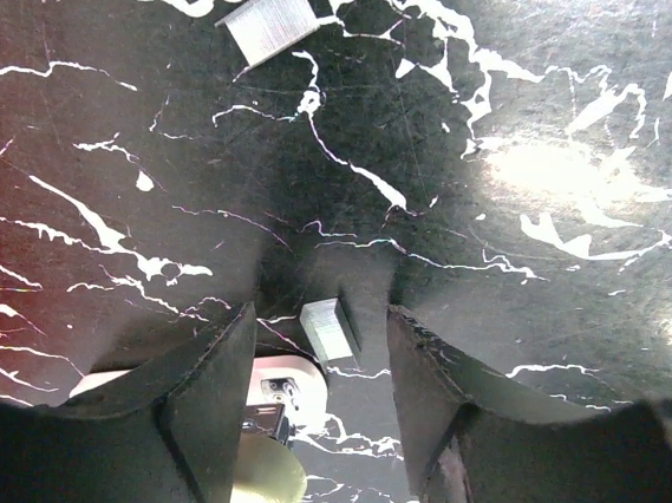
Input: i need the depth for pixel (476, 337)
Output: 152 mm
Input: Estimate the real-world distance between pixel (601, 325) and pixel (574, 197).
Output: 46 mm
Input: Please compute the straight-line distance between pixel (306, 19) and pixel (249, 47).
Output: 16 mm
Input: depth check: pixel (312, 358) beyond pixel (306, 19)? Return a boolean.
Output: true
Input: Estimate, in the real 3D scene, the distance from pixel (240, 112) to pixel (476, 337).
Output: 102 mm
